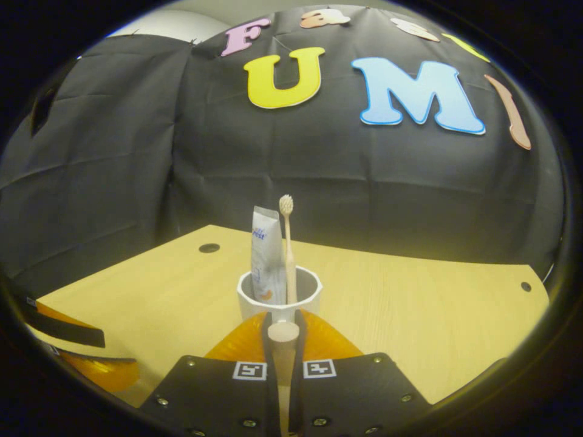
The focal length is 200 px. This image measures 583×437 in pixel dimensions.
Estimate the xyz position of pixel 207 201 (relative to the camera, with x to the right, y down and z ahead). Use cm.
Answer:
(-31.0, -7.2, 67.7)

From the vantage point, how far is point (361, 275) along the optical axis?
1.153 ft

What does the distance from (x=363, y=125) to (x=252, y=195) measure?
15.55 inches

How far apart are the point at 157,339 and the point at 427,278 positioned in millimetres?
486

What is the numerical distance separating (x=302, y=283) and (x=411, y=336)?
0.19m

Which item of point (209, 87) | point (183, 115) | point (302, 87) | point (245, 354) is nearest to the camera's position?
point (245, 354)

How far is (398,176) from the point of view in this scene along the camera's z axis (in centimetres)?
41.0

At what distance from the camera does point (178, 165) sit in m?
0.71

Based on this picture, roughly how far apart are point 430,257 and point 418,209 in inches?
5.74

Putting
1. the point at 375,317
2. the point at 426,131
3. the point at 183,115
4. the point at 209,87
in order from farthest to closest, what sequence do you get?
the point at 183,115
the point at 209,87
the point at 426,131
the point at 375,317

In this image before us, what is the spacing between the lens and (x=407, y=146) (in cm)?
38.2

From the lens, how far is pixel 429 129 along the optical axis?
341 mm

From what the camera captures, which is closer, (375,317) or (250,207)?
(375,317)

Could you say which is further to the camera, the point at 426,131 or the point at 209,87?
the point at 209,87

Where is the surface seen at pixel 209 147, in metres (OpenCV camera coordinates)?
(-0.293, -0.293, 0.622)

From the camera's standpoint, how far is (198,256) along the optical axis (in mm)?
418

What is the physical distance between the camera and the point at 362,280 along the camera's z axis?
13.27 inches

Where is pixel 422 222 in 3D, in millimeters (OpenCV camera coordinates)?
(320, 8, 402)

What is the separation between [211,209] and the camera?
67.6 centimetres

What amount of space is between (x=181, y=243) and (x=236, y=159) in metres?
0.34

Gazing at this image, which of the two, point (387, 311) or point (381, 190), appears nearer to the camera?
point (387, 311)

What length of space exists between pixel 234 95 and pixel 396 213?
0.67 metres

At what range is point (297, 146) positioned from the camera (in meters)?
0.50
